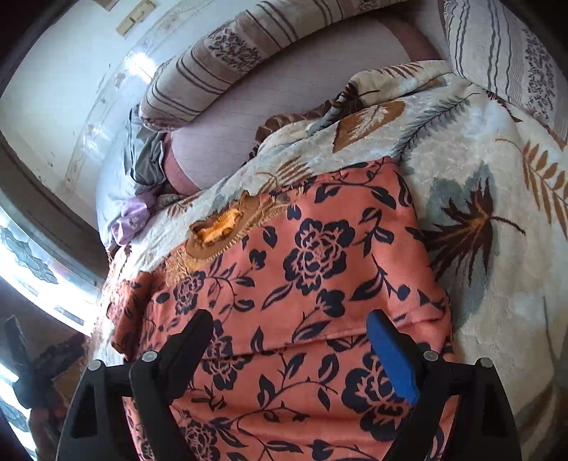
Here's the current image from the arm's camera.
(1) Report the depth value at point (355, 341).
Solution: ~0.146 m
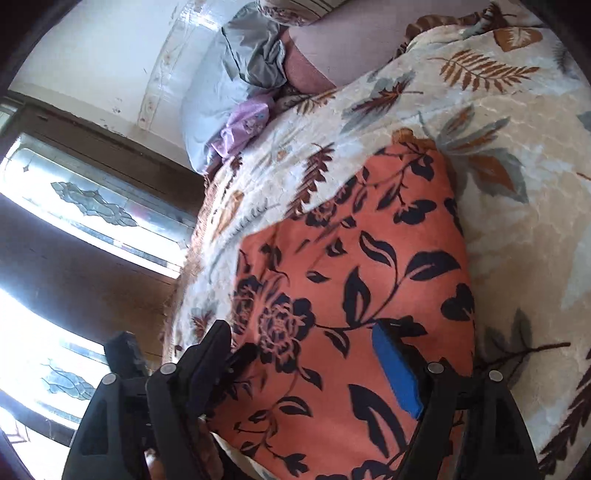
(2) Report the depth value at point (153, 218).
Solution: ~0.951 m
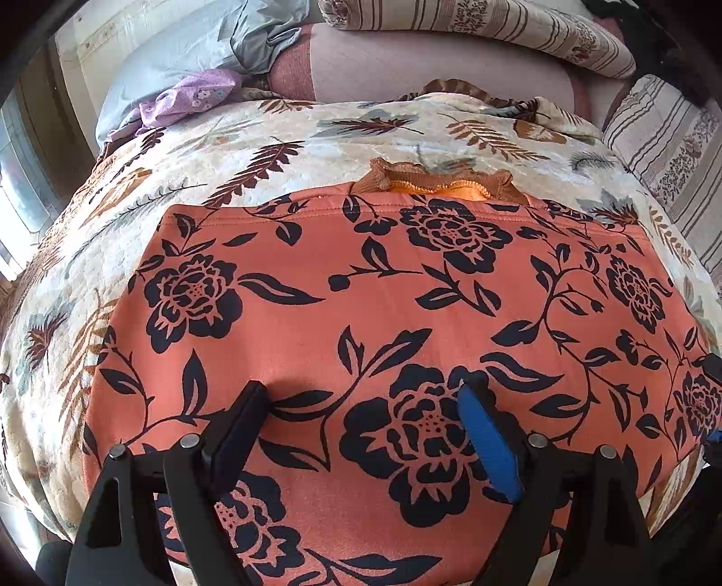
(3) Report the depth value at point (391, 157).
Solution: ~0.271 m
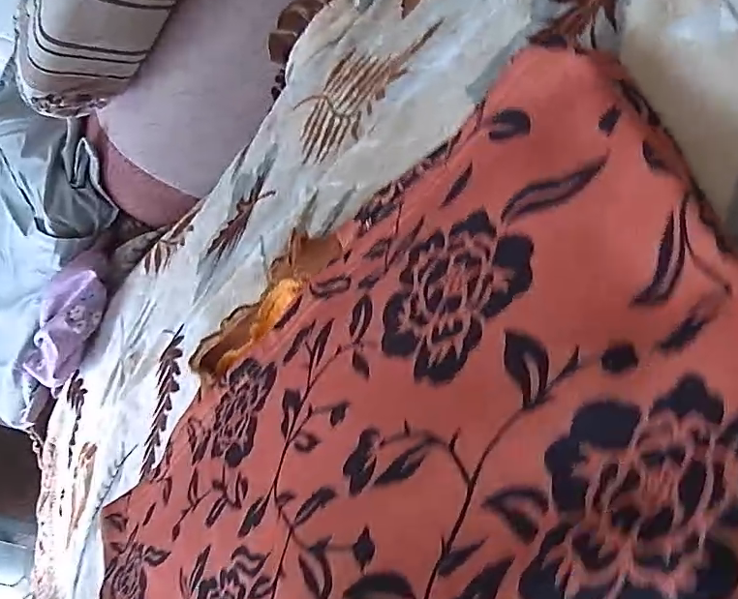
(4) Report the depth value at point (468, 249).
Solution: ~0.237 m
